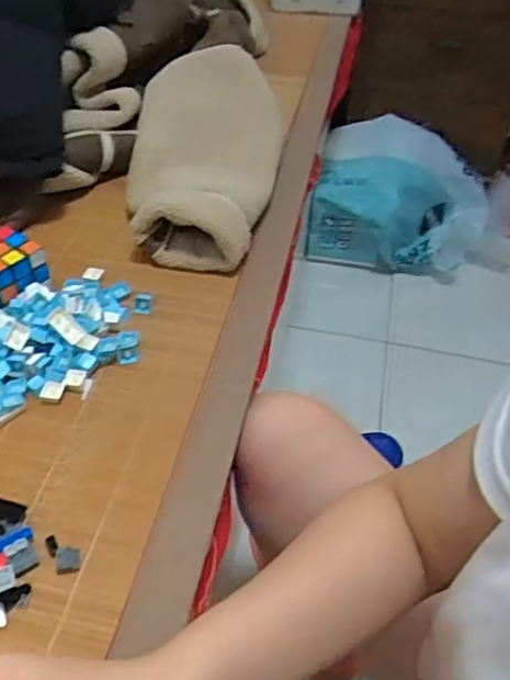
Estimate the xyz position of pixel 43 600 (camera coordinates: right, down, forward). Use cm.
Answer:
(-15.4, 19.0, 45.1)

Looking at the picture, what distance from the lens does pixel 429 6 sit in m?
1.359

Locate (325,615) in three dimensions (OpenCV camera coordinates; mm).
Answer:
(40, 159, 359)

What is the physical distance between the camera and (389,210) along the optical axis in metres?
1.396

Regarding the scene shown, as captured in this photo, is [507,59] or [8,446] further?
[507,59]

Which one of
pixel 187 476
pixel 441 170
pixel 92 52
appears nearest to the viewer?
pixel 187 476

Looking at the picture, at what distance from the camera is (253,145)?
0.846 metres

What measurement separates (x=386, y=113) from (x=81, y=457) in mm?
1282

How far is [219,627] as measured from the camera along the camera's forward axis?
12.51 inches

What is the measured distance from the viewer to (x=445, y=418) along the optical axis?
1.301 meters

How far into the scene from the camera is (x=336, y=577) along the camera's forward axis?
36.5 cm

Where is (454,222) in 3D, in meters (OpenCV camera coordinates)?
(0.494, -0.292, 1.552)

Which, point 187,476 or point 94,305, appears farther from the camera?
point 94,305

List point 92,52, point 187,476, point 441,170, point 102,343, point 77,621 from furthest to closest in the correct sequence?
point 441,170 > point 92,52 > point 102,343 > point 187,476 > point 77,621

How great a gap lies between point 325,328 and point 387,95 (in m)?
0.585

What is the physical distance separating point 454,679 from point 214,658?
0.127 metres

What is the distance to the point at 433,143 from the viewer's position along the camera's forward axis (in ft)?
5.099

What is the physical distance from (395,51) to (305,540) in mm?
1279

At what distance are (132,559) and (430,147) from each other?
1352 millimetres

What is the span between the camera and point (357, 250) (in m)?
1.468

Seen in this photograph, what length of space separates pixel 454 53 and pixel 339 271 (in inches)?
22.82

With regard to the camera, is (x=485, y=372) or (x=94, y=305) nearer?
(x=94, y=305)

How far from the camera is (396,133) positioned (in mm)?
1531
